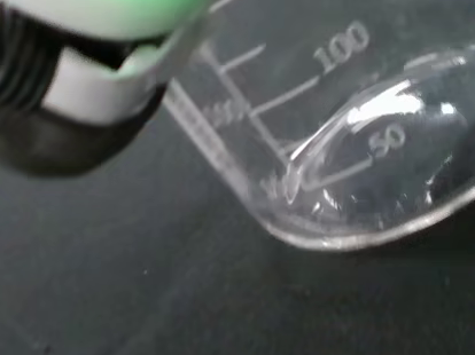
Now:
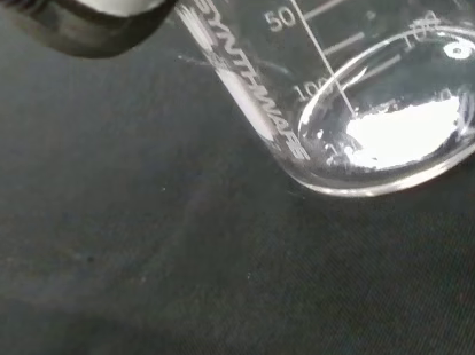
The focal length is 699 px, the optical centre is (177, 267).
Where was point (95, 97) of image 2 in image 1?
[95, 175]
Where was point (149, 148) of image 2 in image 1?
[139, 227]
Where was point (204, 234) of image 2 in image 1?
[180, 328]
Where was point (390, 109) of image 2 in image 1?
moved
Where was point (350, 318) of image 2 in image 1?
out of view
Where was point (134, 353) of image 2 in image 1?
out of view
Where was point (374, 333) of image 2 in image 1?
out of view
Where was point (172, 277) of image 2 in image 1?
out of view
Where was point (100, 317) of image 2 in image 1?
out of view
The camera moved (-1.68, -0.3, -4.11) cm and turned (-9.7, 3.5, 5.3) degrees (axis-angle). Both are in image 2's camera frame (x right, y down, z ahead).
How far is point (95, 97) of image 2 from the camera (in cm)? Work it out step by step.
Same point in image 1: (95, 175)
Lens distortion: small
With the camera's turn undone = (95, 175) rotated by (9.7, -3.5, -5.3) degrees = (33, 60)
Parallax in x = 33 − 95 = -62 px
Pixels from centre = 33 − 177 = -144 px
Depth = (focal length × move right − pixels from centre × move ahead) / parallax = (699 × (-1.68) − (-144) × (-4.11)) / (-62) = (-1174.32 − 591.84) / (-62) = -1766.16 / (-62) = 28.5 cm
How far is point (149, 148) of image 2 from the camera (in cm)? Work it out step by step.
Same point in image 1: (139, 227)
Lens distortion: small
With the camera's turn undone = (139, 227) rotated by (9.7, -3.5, -5.3) degrees = (85, 111)
Parallax in x = 85 − 149 = -64 px
Pixels from centre = 85 − 177 = -92 px
Depth = (focal length × move right − pixels from centre × move ahead) / parallax = (699 × (-1.68) − (-92) × (-4.11)) / (-64) = (-1174.32 − 378.12) / (-64) = -1552.44 / (-64) = 24.3 cm
